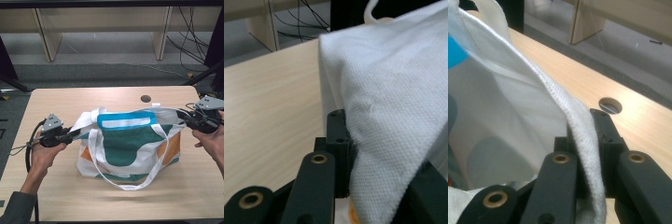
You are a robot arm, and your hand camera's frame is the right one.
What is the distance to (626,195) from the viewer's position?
0.211ft

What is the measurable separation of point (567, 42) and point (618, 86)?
159.2cm

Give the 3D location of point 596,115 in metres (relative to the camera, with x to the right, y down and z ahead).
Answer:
(0.017, 0.002, 0.097)

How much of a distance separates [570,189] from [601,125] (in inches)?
1.45

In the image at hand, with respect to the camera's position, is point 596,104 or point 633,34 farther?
point 633,34

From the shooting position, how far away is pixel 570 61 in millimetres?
514

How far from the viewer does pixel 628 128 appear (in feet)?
1.248

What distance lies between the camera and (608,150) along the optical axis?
0.074m

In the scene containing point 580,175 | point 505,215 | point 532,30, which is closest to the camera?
point 505,215

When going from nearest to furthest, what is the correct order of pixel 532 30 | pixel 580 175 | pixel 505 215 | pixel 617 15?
pixel 505 215
pixel 580 175
pixel 617 15
pixel 532 30

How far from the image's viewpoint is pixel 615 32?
221.4cm

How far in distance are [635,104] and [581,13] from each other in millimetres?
1560

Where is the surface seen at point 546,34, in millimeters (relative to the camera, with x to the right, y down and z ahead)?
(-131, -756, 1994)

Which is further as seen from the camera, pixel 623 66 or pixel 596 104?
pixel 623 66

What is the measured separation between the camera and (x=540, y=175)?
0.205ft

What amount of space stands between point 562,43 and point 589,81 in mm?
1562

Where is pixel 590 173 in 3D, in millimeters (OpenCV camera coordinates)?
(11, 22, 73)

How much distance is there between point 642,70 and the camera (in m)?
1.767

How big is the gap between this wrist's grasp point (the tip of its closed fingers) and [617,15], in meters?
1.699

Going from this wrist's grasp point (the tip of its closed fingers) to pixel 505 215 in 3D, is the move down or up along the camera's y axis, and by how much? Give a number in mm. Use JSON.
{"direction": "down", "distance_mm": 19}

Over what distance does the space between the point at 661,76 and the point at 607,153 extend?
191.0cm

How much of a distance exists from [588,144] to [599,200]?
0.78 inches

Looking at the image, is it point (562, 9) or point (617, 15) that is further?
point (562, 9)

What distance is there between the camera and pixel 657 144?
1.184 ft

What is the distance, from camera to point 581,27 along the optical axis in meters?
1.862

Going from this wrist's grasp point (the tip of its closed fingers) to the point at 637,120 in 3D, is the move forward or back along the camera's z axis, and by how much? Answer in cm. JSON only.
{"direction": "forward", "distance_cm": 28.6}

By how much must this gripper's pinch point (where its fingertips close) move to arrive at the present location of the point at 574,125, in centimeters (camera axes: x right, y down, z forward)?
(-0.7, -0.1, -3.2)
